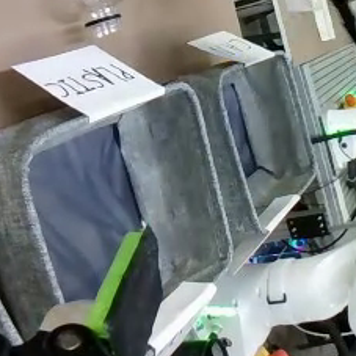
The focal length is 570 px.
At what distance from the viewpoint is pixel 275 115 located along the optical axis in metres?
0.91

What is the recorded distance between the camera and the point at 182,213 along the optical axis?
0.69 meters

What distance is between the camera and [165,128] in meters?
0.67

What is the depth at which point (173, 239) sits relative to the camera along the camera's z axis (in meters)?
0.69

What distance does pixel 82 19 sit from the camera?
60.9 cm

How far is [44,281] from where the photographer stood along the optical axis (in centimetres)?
40.2

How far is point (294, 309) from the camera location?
85.3cm

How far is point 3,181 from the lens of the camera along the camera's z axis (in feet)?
1.33
